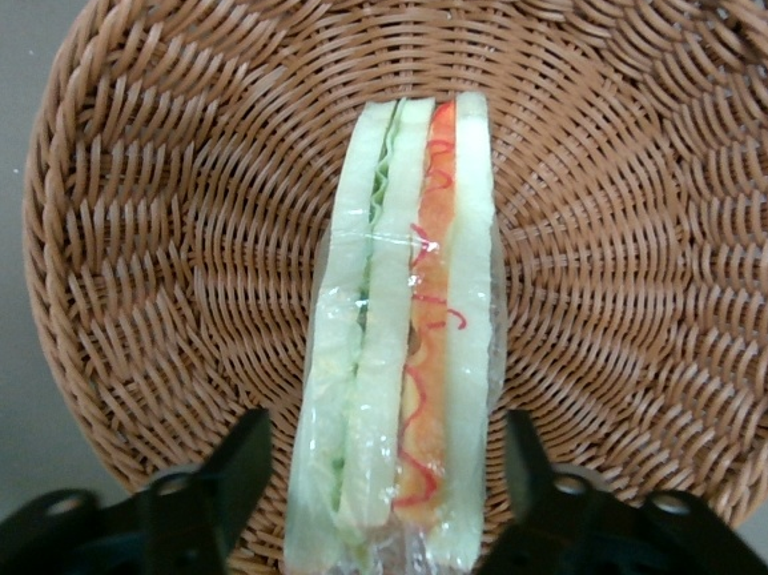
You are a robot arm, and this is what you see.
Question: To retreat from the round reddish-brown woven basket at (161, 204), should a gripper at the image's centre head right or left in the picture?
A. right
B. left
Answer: A

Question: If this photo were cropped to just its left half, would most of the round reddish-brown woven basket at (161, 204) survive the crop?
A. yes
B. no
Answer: A

